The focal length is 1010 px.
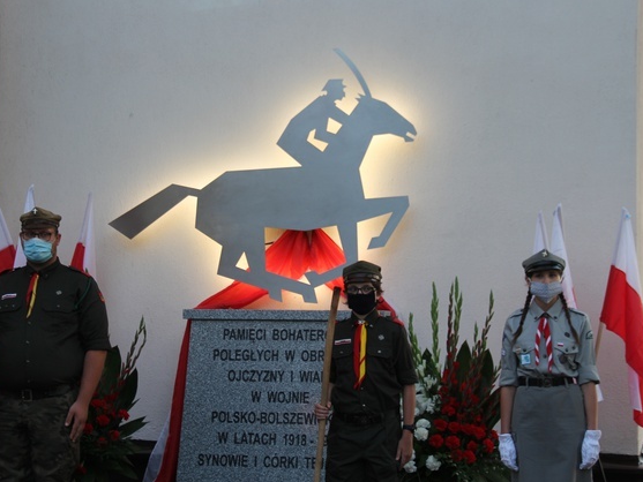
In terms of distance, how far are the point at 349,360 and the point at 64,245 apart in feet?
10.2

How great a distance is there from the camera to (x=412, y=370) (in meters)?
4.84

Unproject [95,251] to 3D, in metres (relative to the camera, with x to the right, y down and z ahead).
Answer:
(-1.58, 0.08, 7.03)

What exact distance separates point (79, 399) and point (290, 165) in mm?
2404

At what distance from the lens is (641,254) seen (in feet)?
24.3

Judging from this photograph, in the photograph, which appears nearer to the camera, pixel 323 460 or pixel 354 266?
pixel 354 266

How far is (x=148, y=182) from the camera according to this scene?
23.1 ft

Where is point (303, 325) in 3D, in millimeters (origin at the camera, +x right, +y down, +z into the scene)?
(-114, 521, 6202)

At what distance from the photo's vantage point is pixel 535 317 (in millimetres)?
4992

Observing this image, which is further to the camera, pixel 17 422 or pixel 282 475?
pixel 282 475

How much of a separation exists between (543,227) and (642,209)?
5.51 ft

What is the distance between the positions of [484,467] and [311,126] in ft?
8.44

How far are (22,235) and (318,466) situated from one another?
1951 mm

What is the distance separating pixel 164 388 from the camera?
6864mm

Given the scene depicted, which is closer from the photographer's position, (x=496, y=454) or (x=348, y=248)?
(x=496, y=454)

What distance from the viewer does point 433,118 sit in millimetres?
6638

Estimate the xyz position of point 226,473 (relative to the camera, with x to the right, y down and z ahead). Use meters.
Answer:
(-0.57, 1.39, 6.01)

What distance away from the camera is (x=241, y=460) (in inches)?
237

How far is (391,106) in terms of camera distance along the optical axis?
6698mm

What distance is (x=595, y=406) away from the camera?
4859 mm

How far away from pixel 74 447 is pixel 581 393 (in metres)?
2.54
